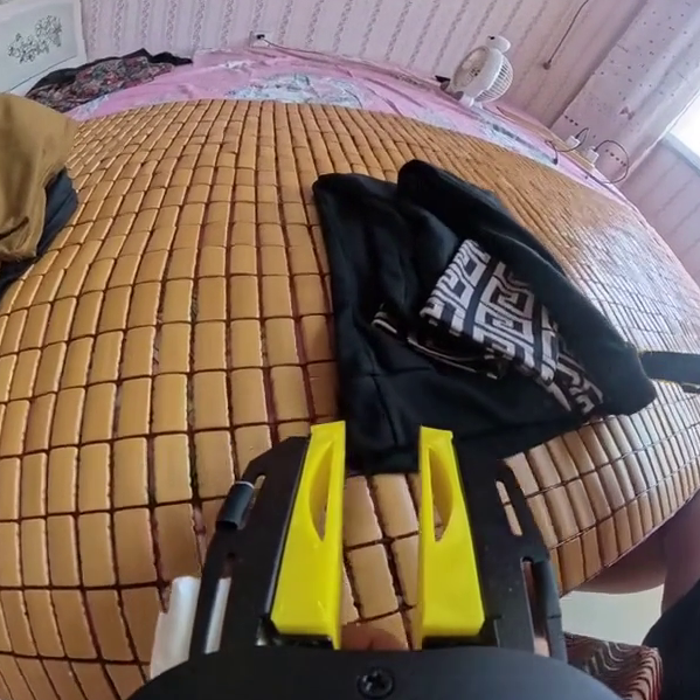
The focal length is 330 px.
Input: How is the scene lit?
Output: Daylight comes in from the right, leaving a bright sheen on that side of the mat.
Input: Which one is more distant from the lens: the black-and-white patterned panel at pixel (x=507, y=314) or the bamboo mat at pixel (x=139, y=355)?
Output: The farther one is the black-and-white patterned panel.
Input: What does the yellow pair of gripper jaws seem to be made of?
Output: Plastic
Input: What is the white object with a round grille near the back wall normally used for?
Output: Blowing air to cool people
